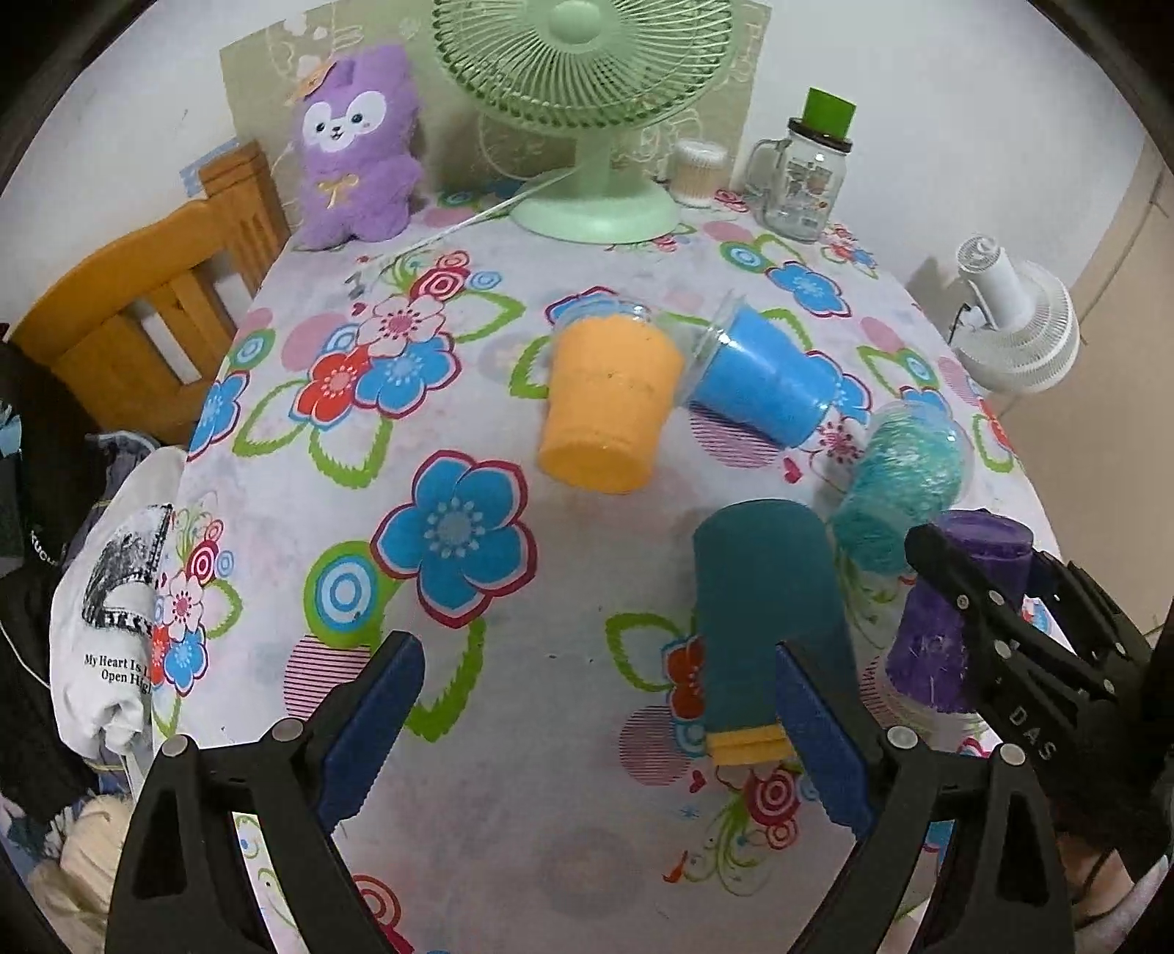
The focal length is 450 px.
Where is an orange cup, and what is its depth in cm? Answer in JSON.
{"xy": [617, 369], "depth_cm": 19.9}
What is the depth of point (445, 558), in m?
0.216
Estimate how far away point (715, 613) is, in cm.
17.4
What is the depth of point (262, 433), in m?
0.245
